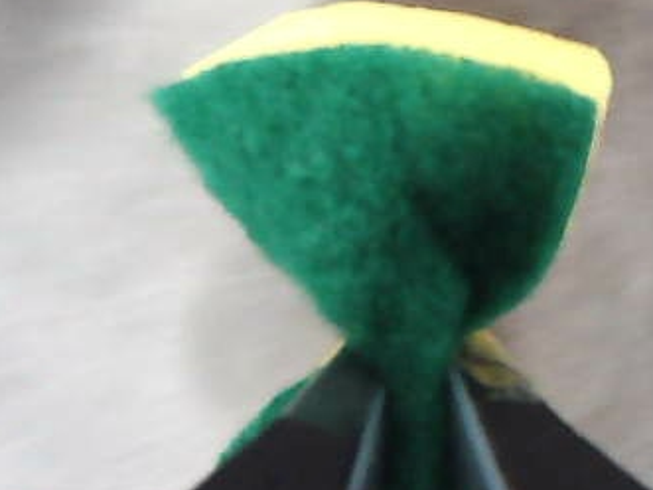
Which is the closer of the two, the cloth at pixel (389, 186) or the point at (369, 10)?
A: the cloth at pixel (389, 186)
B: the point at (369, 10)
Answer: A
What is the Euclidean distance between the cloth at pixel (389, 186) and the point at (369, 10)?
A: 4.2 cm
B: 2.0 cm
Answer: A
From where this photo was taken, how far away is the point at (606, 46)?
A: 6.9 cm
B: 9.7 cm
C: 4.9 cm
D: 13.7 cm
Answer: D
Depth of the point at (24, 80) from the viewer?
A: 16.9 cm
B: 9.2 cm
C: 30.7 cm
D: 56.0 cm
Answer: A
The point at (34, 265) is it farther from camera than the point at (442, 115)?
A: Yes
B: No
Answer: A
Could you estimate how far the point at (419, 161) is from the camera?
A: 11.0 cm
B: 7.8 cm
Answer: A
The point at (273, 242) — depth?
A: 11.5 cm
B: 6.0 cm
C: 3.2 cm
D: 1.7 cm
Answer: A
